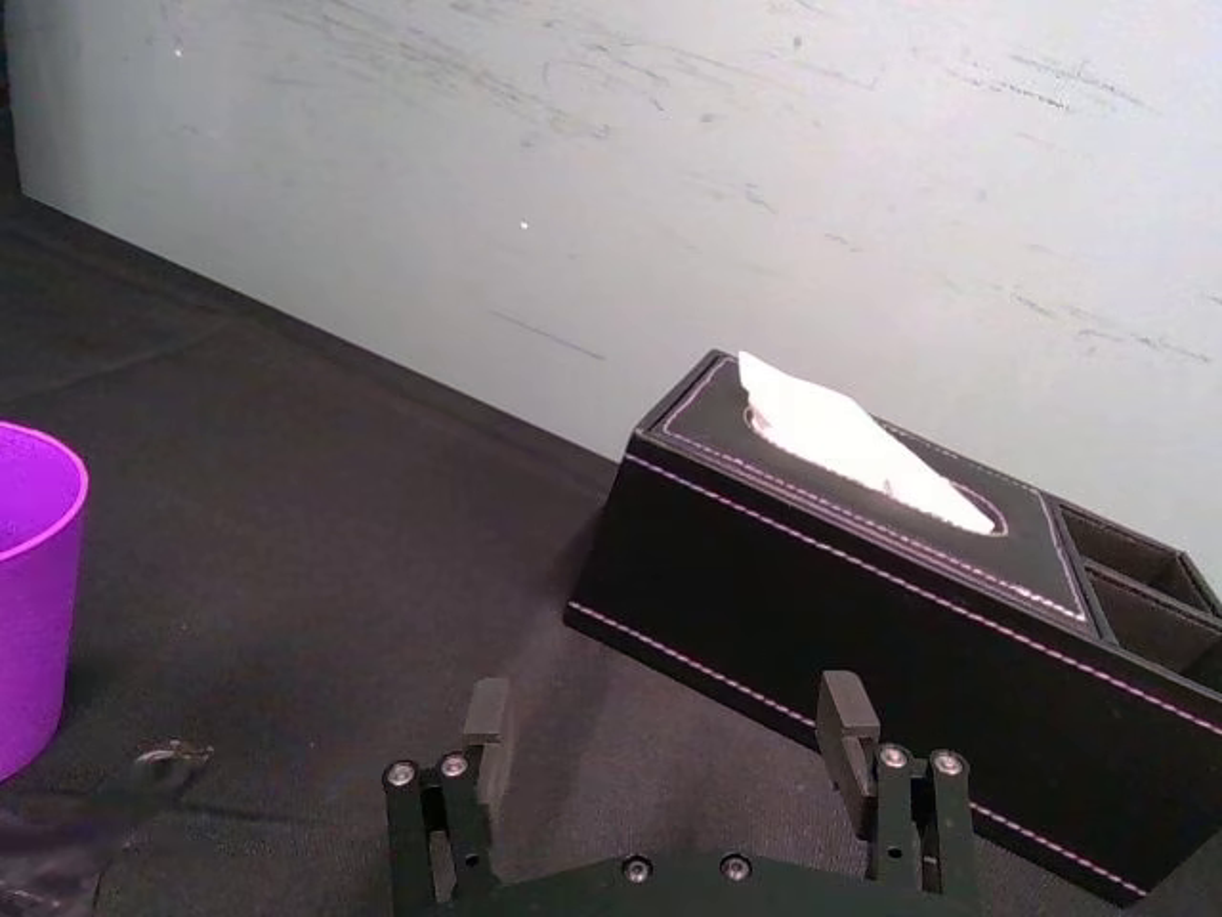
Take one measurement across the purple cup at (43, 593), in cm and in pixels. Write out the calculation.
True span ≈ 8.6 cm
Opposite edges: (43, 434), (43, 747)
Span in pixels = 747 − 434 = 313 px
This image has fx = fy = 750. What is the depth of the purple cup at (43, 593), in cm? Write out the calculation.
Distance from the camera = focal length × true span ÷ span in pixels = 750 × 8.6 ÷ 313 = 20.6 cm
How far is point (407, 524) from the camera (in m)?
0.338
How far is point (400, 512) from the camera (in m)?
0.345
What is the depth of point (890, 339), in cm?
61.6
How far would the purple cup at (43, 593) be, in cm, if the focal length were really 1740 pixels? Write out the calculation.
Distance from the camera = focal length × true span ÷ span in pixels = 1740 × 8.6 ÷ 313 = 47.8 cm
